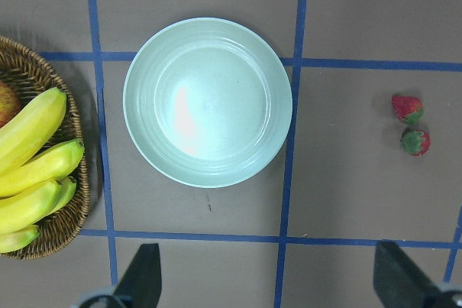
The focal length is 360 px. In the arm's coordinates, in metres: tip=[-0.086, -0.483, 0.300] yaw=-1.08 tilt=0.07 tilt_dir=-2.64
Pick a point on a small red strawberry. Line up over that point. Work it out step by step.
Small red strawberry: at (407, 107)
Going straight down, the gripper lands at: (255, 130)
Offset right in the picture ≈ 0.174 m
Offset up in the picture ≈ 0.027 m
Picture right, in the arm's axes = (cos(yaw), sin(yaw)) = (cos(-1.08), sin(-1.08)) = (0.471, -0.882)
Picture up, in the arm's axes = (-sin(yaw), cos(yaw)) = (0.882, 0.471)
Move = offset right × picture right + offset up × picture up = 0.174 × (0.471, -0.882) + 0.027 × (0.882, 0.471) = (0.106, -0.141) m
Target = tip + move = (-0.086, -0.483) + (0.106, -0.141) = (0.020, -0.624) m
Distance to move = √(0.106² + (-0.141)²) = 0.176 m
Lined up already (within 0.02 m)? 0.176 ≥ 0.02, so no
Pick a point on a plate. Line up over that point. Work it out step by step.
Plate: at (208, 102)
Going straight down, the gripper lands at: (255, 130)
Offset right in the picture ≈ -0.056 m
Offset up in the picture ≈ 0.035 m
Picture right, in the arm's axes = (cos(yaw), sin(yaw)) = (cos(-1.08), sin(-1.08)) = (0.471, -0.882)
Picture up, in the arm's axes = (-sin(yaw), cos(yaw)) = (0.882, 0.471)
Move = offset right × picture right + offset up × picture up = -0.056 × (0.471, -0.882) + 0.035 × (0.882, 0.471) = (0.004, 0.066) m
Target = tip + move = (-0.086, -0.483) + (0.004, 0.066) = (-0.082, -0.417) m
Distance to move = √(0.004² + 0.066²) = 0.066 m
Lined up already (within 0.02 m)? 0.066 ≥ 0.02, so no
